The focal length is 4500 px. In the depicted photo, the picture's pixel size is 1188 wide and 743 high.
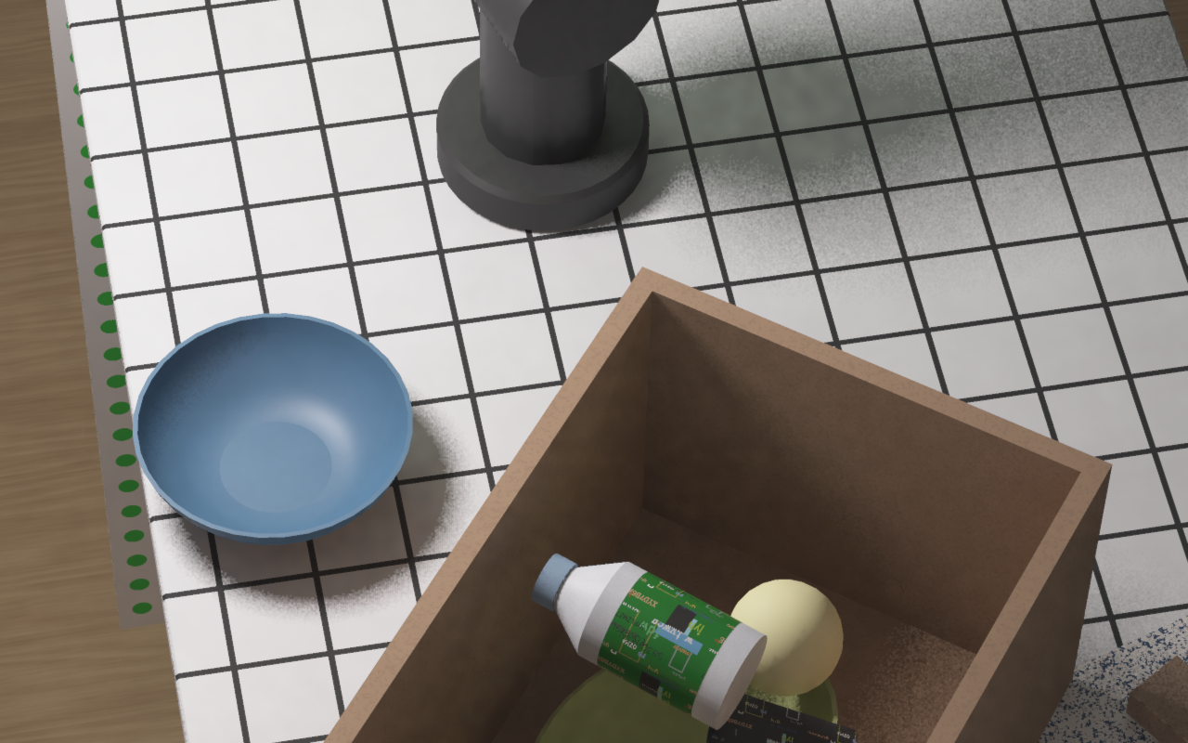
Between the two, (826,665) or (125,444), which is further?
(125,444)

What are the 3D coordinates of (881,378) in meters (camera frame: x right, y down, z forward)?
(0.165, 0.004, 2.585)

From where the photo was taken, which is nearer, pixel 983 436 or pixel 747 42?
pixel 983 436

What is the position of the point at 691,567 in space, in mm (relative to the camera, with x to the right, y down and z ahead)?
(60, 121, 2767)

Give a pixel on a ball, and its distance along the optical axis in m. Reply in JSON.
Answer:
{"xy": [792, 635], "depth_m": 2.544}

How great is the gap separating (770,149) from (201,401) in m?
0.428

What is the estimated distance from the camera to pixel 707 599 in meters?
2.753

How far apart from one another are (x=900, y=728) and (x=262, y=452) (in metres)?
0.440

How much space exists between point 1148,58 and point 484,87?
46.4 cm

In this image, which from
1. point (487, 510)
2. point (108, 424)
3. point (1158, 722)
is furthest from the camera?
point (108, 424)

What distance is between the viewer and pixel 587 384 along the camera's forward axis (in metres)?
2.579

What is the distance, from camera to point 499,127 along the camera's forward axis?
2909 mm

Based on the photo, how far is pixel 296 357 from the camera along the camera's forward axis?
9.301 feet

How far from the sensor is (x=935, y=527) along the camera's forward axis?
8.712 feet

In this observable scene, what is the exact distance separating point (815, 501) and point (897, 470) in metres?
0.081

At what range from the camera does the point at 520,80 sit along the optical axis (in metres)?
2.859

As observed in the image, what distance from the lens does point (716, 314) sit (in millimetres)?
2611

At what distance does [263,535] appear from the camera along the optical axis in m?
2.722
